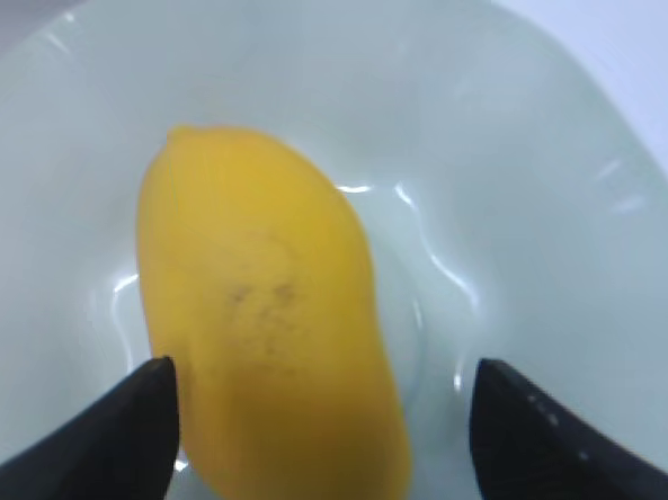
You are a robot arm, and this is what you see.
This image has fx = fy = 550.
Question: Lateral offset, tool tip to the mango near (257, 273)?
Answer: left 16 mm

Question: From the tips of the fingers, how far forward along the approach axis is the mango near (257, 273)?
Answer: ~28 mm

